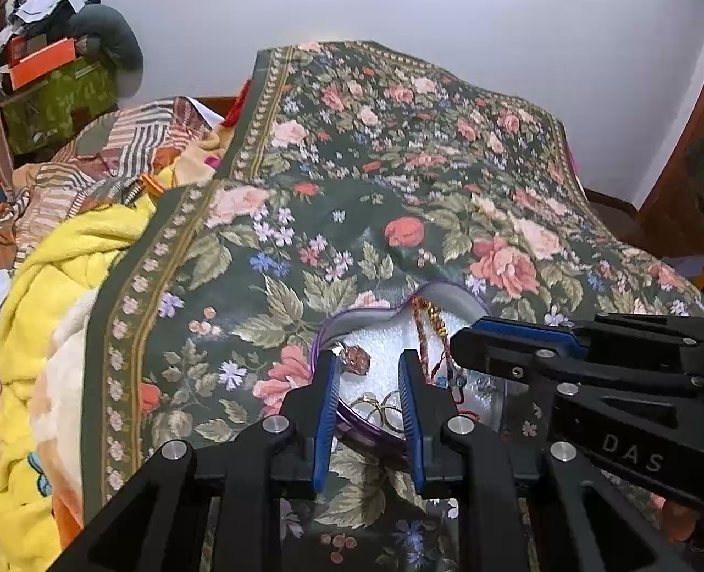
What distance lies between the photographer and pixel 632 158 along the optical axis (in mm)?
1454

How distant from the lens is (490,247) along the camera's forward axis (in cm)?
23.7

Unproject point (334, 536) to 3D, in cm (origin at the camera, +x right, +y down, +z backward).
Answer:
(-0.9, 11.1, -12.0)

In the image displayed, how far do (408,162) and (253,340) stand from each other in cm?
35.1

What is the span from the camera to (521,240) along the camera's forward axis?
0.259 metres

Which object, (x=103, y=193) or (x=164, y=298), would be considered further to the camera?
(x=103, y=193)

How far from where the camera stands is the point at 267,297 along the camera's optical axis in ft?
0.658

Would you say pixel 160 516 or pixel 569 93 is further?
pixel 569 93

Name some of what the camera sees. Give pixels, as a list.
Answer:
- yellow blanket [57, 274]

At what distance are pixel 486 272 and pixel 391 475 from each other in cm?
14.5

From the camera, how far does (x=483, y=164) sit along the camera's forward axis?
0.412 metres

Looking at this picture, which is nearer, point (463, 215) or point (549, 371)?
point (549, 371)

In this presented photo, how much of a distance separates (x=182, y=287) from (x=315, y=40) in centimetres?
135.3

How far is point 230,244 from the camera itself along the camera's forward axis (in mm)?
217

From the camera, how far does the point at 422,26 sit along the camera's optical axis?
1.057 metres

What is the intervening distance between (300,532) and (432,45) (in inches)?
60.56

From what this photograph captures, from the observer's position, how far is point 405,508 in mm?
136

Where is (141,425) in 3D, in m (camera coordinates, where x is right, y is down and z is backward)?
(-0.114, 0.075, -0.145)
